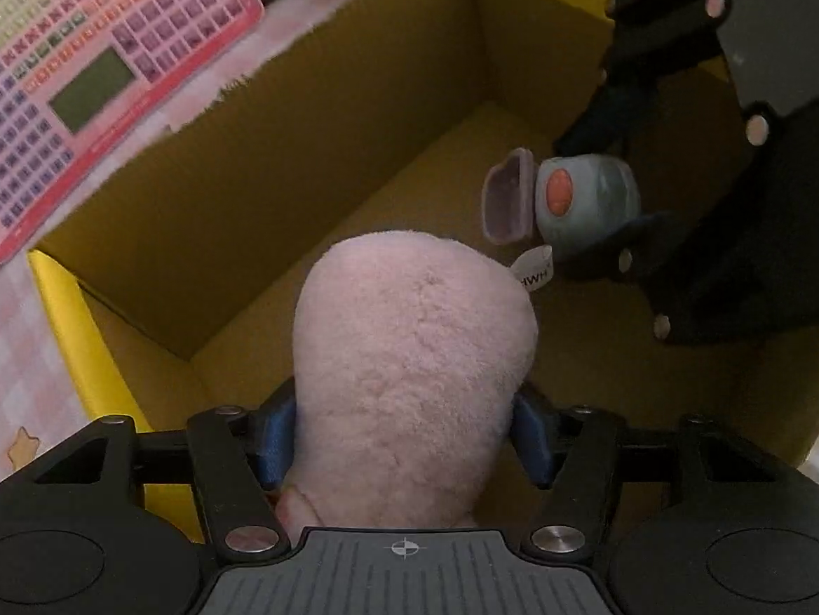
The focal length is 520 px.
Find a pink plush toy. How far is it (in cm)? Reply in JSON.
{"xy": [415, 333], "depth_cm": 11.8}
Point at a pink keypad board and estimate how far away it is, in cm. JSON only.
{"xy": [53, 36], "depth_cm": 30.7}
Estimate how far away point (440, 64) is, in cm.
25.6
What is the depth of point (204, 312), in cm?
24.2
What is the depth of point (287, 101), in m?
0.205
